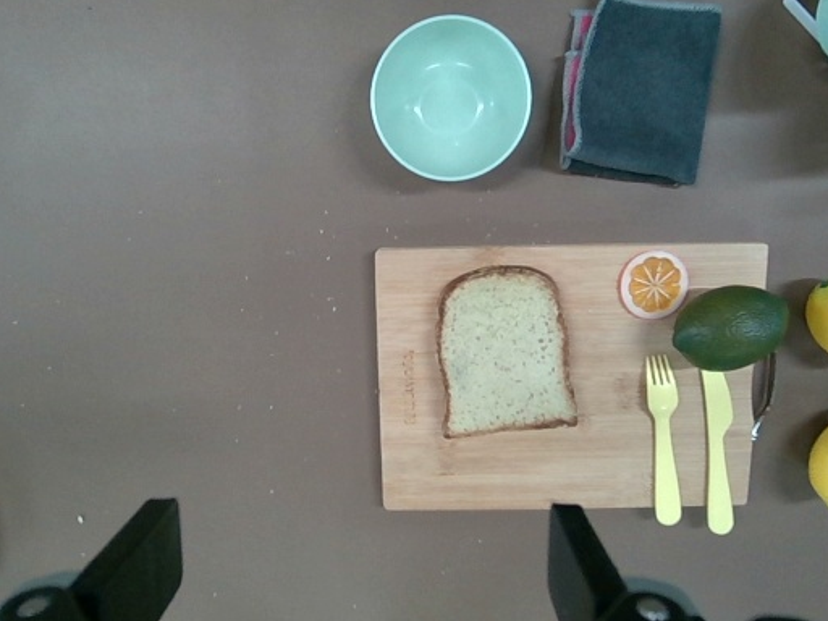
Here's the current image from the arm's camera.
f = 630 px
Left or right of the claw is the cutting board located at (570,466)? Tell me briefly.
Confirmed: right.
If the hand keeps moving straight where it points, how far until the fingertips are level with the cutting board located at (570,466)? Tell me briefly.
377 millimeters more.
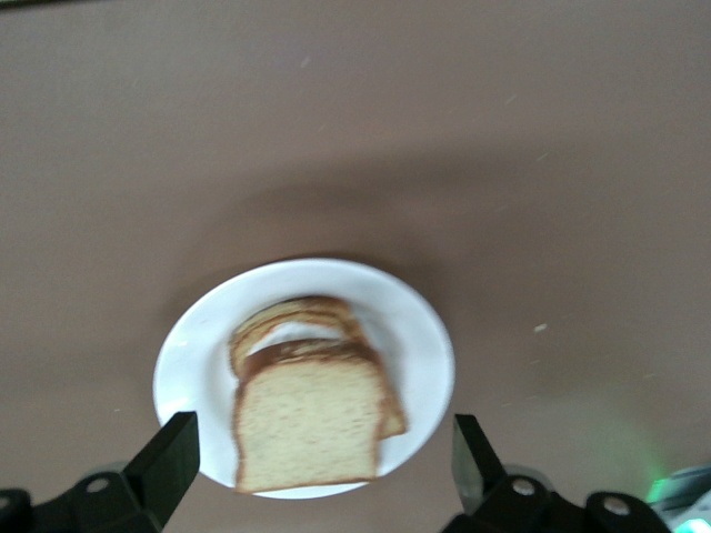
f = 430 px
Left or right of the claw is the plate located at (422,345)? Tell me briefly.
Confirmed: right.
If the hand keeps moving straight where it points, how far until the fingertips are level with the plate located at (422,345)? Tell me briefly.
166 millimeters more.
